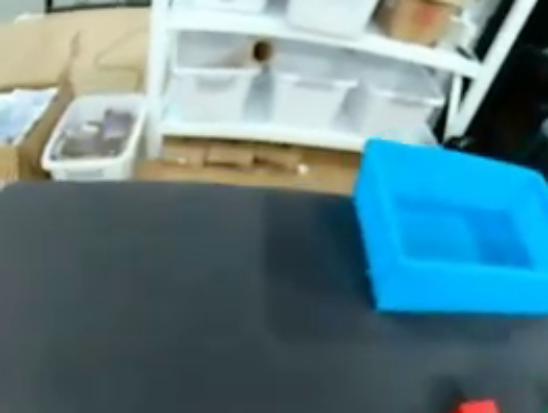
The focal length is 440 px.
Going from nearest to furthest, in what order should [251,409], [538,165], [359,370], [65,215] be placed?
1. [251,409]
2. [359,370]
3. [65,215]
4. [538,165]

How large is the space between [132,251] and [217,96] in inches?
46.80

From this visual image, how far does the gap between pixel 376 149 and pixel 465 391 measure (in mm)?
245

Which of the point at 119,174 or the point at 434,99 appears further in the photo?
the point at 434,99

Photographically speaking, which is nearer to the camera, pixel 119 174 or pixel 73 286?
pixel 73 286

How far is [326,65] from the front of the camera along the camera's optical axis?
1558 millimetres

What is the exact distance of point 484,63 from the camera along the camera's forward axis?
54.53 inches

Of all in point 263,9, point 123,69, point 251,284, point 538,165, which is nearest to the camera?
point 251,284

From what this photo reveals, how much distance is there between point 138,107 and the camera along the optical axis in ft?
5.177

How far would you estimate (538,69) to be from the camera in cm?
146.4

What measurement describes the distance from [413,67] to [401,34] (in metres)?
0.354

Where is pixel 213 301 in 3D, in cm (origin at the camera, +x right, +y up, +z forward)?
(-5.0, -7.4, 35.0)

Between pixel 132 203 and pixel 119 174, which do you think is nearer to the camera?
pixel 132 203

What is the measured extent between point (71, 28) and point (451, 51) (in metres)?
2.299

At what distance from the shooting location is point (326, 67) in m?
1.555

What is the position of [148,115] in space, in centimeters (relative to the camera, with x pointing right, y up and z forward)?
(-46.0, 33.8, 153.7)

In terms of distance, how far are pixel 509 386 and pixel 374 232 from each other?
18.6 cm

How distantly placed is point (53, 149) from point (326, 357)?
1.330 metres

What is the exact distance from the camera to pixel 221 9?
1.307m

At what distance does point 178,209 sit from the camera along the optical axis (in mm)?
423

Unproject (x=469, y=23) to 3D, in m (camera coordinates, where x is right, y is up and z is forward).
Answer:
(0.671, 0.729, 1.456)

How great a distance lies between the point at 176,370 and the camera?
0.300 metres

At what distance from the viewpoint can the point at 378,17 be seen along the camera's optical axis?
1.428 metres
